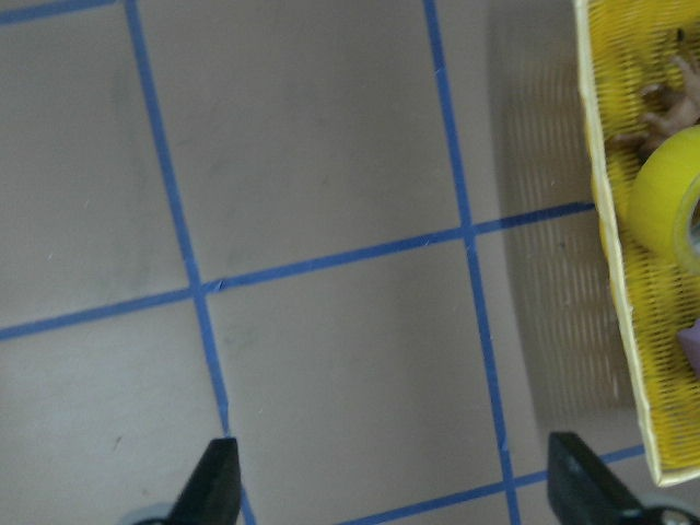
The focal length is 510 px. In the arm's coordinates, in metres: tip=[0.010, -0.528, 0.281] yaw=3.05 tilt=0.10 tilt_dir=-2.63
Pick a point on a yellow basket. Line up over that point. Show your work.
Yellow basket: pixel (628, 37)
Going straight down, the gripper lands at: (339, 311)
Offset right in the picture ≈ 0.249 m
Offset up in the picture ≈ 0.230 m
Picture right, in the arm's axes = (cos(yaw), sin(yaw)) = (cos(3.05), sin(3.05)) = (-0.996, 0.091)
Picture up, in the arm's axes = (-sin(yaw), cos(yaw)) = (-0.091, -0.996)
Move = offset right × picture right + offset up × picture up = 0.249 × (-0.996, 0.091) + 0.230 × (-0.091, -0.996) = (-0.269, -0.206) m
New position = tip + move = (0.010, -0.528) + (-0.269, -0.206) = (-0.259, -0.734) m
Distance to move = √((-0.269)² + (-0.206)²) = 0.339 m
Lined up to begin with (within 0.02 m)? 0.339 ≥ 0.02, so no
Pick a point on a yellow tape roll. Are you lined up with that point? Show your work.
Yellow tape roll: pixel (662, 216)
Going straight down, the gripper lands at: (339, 311)
Offset right in the picture ≈ 0.249 m
Offset up in the picture ≈ 0.077 m
Picture right, in the arm's axes = (cos(yaw), sin(yaw)) = (cos(3.05), sin(3.05)) = (-0.996, 0.091)
Picture up, in the arm's axes = (-sin(yaw), cos(yaw)) = (-0.091, -0.996)
Move = offset right × picture right + offset up × picture up = 0.249 × (-0.996, 0.091) + 0.077 × (-0.091, -0.996) = (-0.255, -0.054) m
New position = tip + move = (0.010, -0.528) + (-0.255, -0.054) = (-0.245, -0.582) m
Distance to move = √((-0.255)² + (-0.054)²) = 0.261 m
Lined up (within 0.02 m)? 0.261 ≥ 0.02, so no
